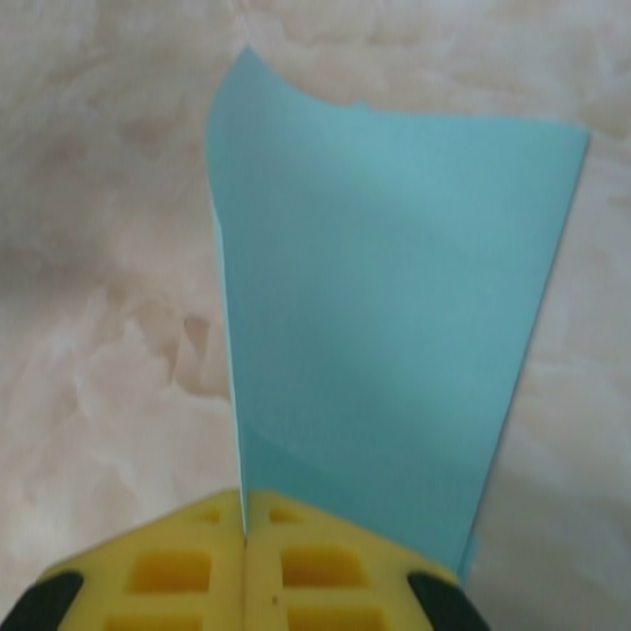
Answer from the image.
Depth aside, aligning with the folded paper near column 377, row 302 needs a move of 3.2 centimeters right and 2.1 centimeters up.
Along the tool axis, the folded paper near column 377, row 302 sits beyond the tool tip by 4.8 centimeters.
